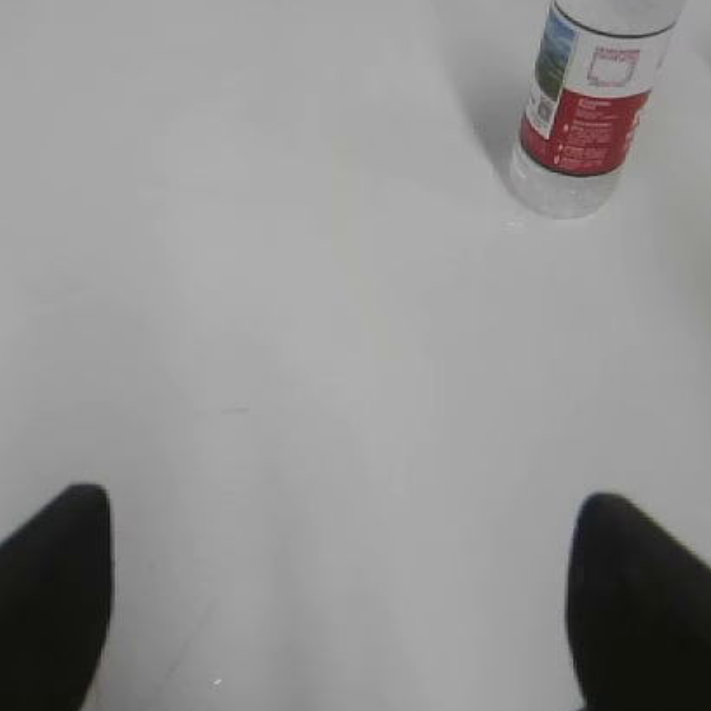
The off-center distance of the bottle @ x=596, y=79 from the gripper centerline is 13.1 centimeters right.
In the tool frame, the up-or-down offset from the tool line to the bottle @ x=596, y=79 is 2.1 centimeters up.
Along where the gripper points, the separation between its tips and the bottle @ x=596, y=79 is 35.3 centimeters.
